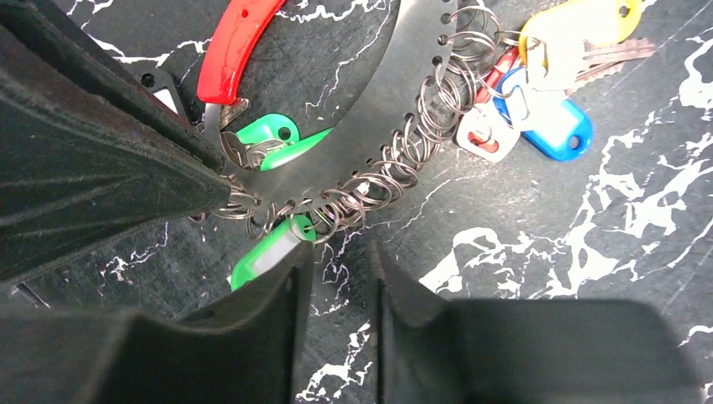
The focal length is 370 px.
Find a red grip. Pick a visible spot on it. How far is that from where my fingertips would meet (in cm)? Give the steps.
Where the fingertips would meet: pixel (337, 249), depth ~ 14.9 cm
Red grip: pixel (241, 29), depth ~ 15.2 cm
Ahead = object depth - fingertip depth = 15.2 - 14.9 = 0.3 cm
Right of the fingertips ~ -4.1 cm
Down from the fingertips ~ -9.1 cm
Total distance = sqrt(ahead**2 + right**2 + down**2) = sqrt(0.3**2 + (-4.1)**2 + (-9.1)**2) = 10.0 cm
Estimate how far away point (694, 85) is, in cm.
14.8
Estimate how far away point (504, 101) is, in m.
0.151
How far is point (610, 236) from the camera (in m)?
0.164
